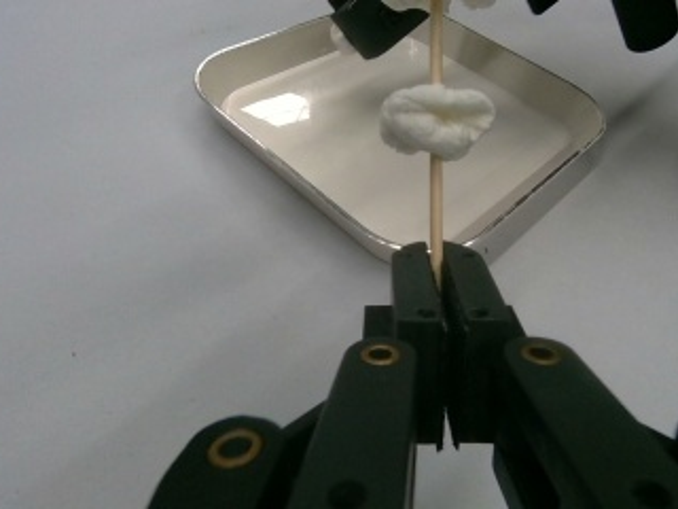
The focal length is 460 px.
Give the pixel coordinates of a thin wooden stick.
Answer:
[435,202]

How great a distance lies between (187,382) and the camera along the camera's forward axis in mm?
140

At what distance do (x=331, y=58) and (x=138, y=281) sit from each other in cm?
16.0

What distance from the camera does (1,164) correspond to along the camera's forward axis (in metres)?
0.19

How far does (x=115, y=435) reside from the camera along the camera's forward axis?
13.0 centimetres

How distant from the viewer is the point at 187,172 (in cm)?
19.5

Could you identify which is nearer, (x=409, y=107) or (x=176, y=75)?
(x=409, y=107)

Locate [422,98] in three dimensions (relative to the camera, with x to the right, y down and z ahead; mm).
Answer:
(19, -35, 101)

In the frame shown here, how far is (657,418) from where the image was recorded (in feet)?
0.44

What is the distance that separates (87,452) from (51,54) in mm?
205

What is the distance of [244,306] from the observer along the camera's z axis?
0.513 ft

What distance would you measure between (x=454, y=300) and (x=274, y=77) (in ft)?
0.62

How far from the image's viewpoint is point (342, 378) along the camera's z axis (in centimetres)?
6.6

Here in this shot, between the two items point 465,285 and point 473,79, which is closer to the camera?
point 465,285

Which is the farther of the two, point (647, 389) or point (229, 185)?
point (229, 185)

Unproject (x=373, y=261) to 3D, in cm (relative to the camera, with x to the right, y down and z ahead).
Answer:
(1.3, 0.3, 17.0)

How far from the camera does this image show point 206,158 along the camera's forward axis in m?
0.20
